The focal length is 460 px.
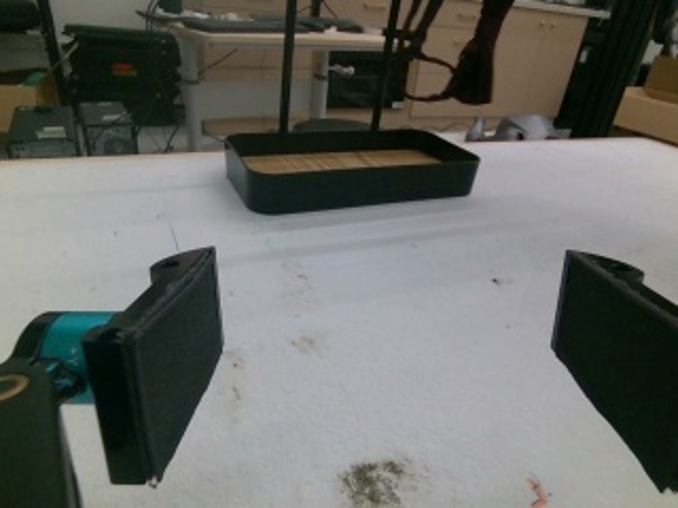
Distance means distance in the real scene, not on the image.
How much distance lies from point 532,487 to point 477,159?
276mm

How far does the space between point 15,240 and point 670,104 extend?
188.4 centimetres

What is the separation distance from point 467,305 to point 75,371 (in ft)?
0.69

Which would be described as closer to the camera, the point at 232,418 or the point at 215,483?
the point at 215,483

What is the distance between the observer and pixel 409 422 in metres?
0.18

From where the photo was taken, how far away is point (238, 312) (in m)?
0.23

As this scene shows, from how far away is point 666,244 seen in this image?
345 millimetres

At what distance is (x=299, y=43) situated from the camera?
56.61 inches

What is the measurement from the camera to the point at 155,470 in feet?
0.23

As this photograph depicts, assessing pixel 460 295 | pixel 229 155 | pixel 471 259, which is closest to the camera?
pixel 460 295

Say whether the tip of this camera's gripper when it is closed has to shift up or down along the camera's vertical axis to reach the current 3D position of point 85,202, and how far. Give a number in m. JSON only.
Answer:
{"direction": "up", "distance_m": 0.044}

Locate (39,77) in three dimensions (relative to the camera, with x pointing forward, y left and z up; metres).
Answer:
(2.136, 1.393, 0.823)

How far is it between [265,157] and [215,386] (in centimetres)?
24.9

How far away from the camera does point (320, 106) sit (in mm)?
2083

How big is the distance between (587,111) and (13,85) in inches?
98.19

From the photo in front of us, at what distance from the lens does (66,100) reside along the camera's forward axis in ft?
8.05

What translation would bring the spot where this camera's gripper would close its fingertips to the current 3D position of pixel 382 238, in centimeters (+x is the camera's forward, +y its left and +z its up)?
(19.9, -1.9, 1.8)

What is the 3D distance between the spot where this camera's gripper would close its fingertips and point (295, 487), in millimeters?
84

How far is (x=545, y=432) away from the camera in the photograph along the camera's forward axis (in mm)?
180

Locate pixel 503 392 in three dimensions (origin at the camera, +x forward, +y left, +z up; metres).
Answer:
(0.197, -0.071, -0.060)

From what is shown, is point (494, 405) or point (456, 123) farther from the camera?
point (456, 123)

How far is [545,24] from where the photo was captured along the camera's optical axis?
9.085 ft

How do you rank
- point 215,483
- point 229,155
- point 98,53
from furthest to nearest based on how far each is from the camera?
point 98,53 > point 229,155 > point 215,483

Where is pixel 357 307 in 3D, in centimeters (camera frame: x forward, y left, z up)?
(24.1, -1.0, -2.8)

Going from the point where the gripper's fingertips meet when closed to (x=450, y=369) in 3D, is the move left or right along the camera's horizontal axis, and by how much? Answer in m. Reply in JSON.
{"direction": "right", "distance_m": 0.040}

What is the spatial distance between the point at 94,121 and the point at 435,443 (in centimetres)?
167.5
